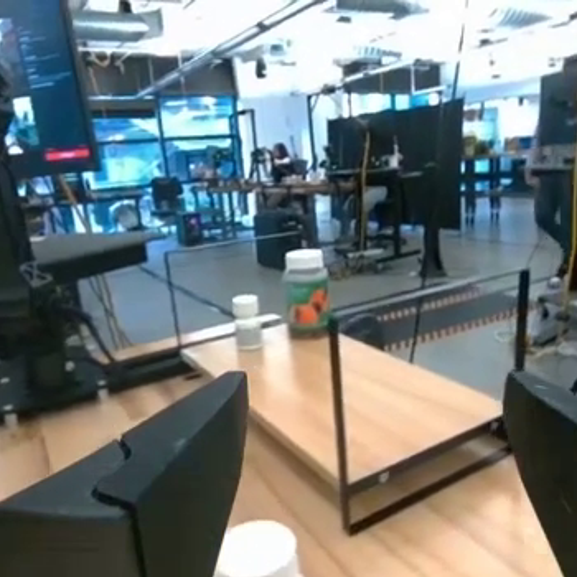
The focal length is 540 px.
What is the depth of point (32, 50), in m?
1.020
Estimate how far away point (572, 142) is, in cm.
289.1
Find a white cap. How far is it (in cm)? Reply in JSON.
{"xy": [258, 567], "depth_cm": 25.9}
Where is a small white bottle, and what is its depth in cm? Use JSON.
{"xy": [246, 302], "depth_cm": 70.6}
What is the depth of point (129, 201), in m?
4.624
